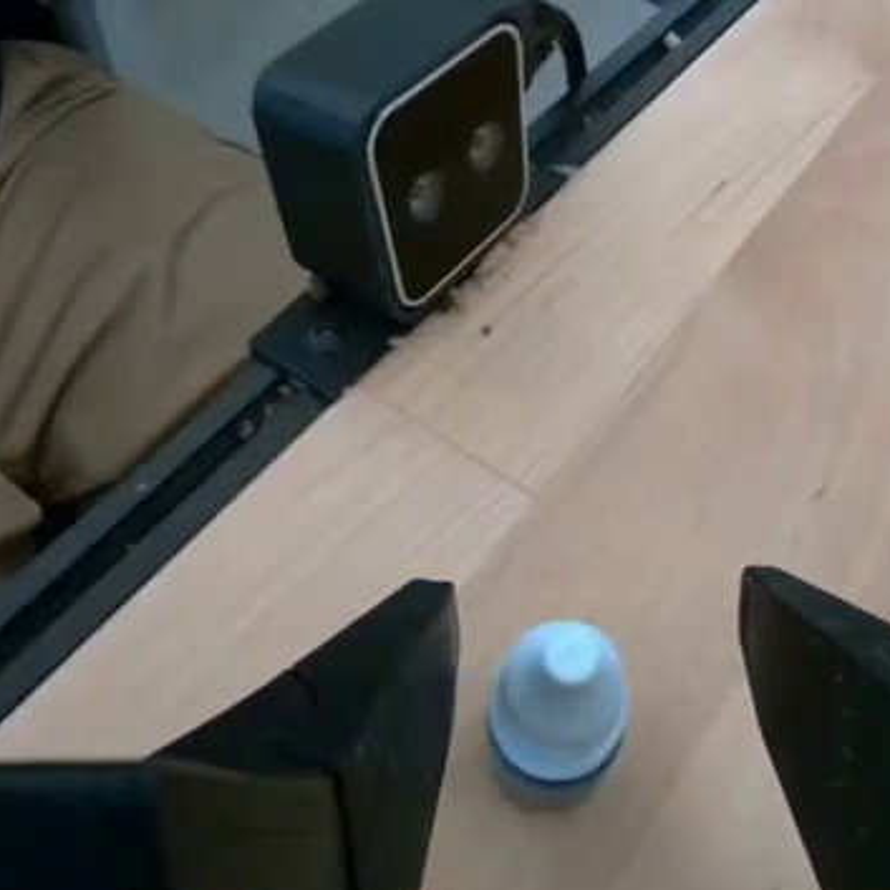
<question>check: width of the lone bottle seen at (550, 707) < 2 in?</question>
<answer>Yep</answer>
